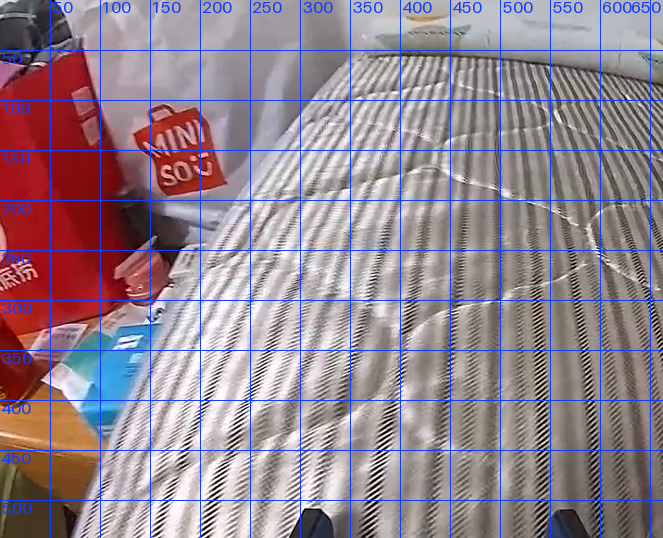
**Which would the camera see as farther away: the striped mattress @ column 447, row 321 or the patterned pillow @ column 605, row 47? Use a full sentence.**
Comparing the striped mattress @ column 447, row 321 with the patterned pillow @ column 605, row 47, the object at greater depth is the patterned pillow.

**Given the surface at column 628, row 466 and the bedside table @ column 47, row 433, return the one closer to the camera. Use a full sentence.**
Between the surface at column 628, row 466 and the bedside table @ column 47, row 433, the one closer to the camera is the surface at column 628, row 466.

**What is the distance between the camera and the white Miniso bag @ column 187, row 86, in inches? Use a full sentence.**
The white Miniso bag @ column 187, row 86 sits 16.4 in from the camera.

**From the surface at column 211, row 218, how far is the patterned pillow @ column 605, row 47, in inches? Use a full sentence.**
The surface at column 211, row 218 and the patterned pillow @ column 605, row 47 are 16.7 in apart.

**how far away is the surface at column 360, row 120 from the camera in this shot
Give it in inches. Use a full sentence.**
The camera sees the surface at column 360, row 120 at a depth of 12.7 in.

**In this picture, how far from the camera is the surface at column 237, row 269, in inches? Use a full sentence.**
Relative to the camera, the surface at column 237, row 269 sits at a depth of 8.4 in.

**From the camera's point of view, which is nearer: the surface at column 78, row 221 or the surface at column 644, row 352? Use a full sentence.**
Between the surface at column 78, row 221 and the surface at column 644, row 352, the one closer to the camera is the surface at column 644, row 352.

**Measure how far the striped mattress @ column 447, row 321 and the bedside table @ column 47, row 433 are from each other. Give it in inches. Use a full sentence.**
The segment joining the striped mattress @ column 447, row 321 and the bedside table @ column 47, row 433 has a length of 16.1 in.

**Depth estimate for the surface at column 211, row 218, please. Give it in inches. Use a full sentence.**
The distance from the camera to the surface at column 211, row 218 is 19.8 in.

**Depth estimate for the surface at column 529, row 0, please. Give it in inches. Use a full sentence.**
From where the picture was taken, the surface at column 529, row 0 is about 16.4 in away.

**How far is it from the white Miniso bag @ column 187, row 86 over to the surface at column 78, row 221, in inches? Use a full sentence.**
Taking depth into account, the white Miniso bag @ column 187, row 86 and the surface at column 78, row 221 are 6.5 in apart.

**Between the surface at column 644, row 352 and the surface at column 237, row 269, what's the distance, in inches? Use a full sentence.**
The Euclidean distance from the surface at column 644, row 352 to the surface at column 237, row 269 measures 6.6 in.

